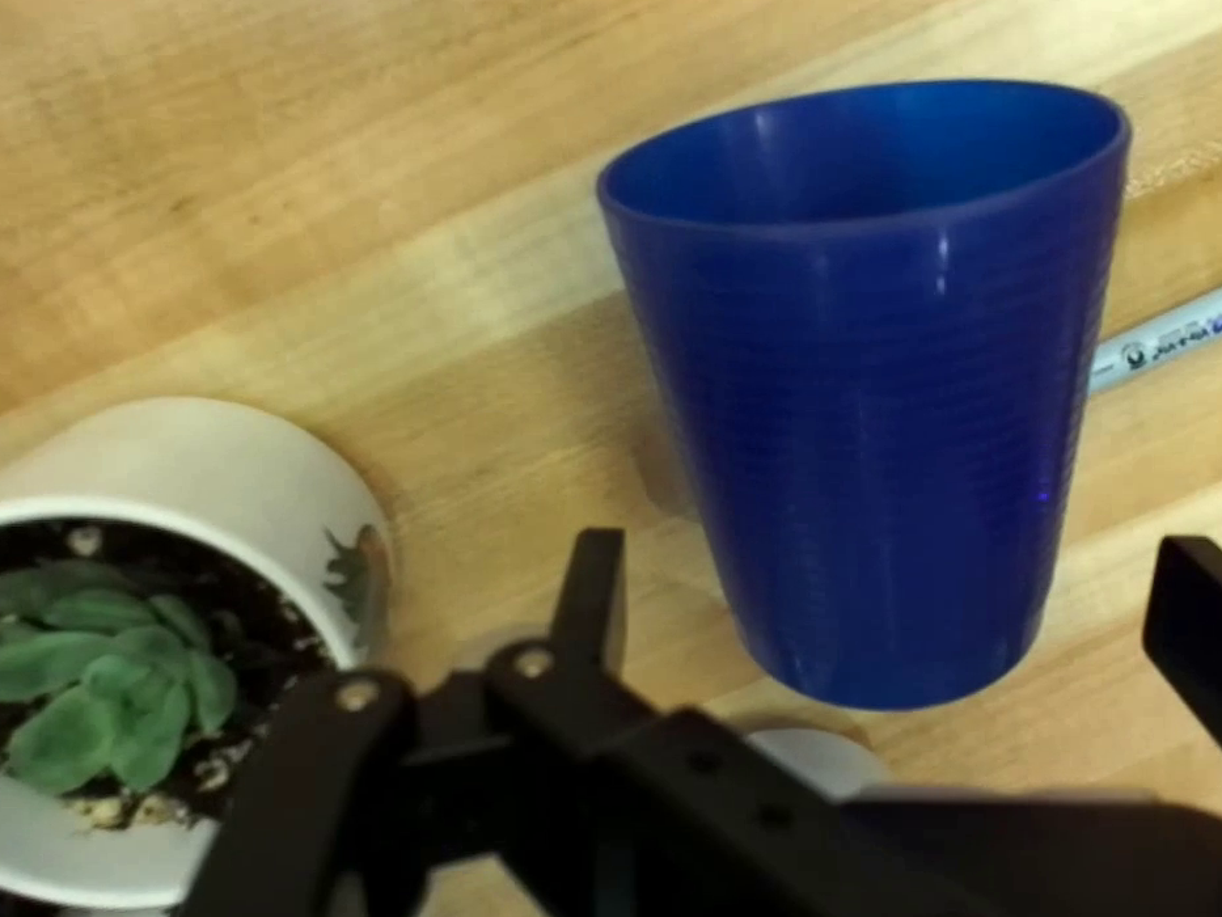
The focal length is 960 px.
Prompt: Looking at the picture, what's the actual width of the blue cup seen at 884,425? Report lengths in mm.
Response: 67

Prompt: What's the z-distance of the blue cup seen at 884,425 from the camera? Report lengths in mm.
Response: 136

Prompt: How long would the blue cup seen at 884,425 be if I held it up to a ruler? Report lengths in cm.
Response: 10.9

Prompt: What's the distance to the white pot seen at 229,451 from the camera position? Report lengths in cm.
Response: 17.6

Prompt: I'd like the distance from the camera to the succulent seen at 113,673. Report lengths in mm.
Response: 163

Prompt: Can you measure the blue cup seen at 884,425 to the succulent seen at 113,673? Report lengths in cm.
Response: 13.5

